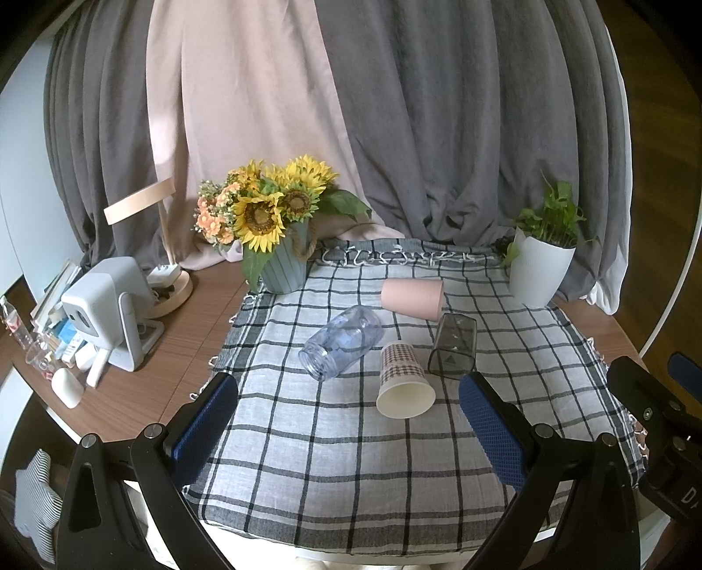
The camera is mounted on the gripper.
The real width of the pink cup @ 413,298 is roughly 2.7 inches.
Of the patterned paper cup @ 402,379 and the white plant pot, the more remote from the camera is the white plant pot.
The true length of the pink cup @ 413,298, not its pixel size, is 4.5 inches.
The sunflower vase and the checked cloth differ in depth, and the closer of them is the checked cloth.
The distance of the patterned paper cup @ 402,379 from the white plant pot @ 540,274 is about 14.6 inches.
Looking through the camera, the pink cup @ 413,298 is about 17.8 inches away.
